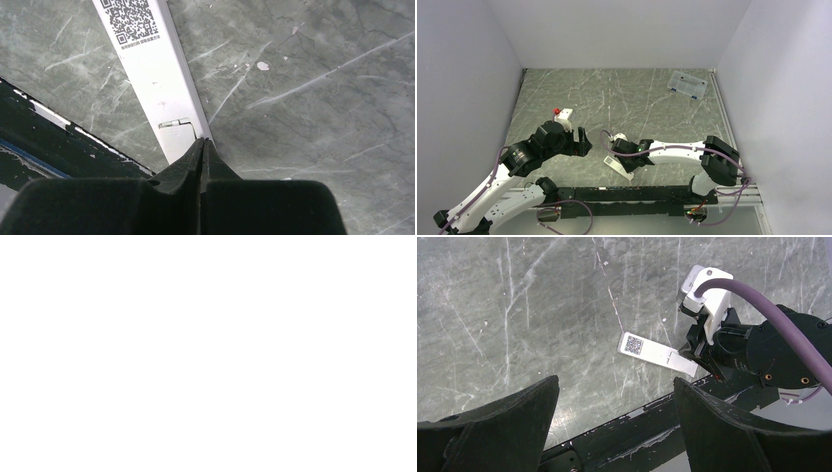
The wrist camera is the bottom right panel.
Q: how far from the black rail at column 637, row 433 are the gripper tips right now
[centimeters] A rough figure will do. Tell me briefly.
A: About 26 cm.
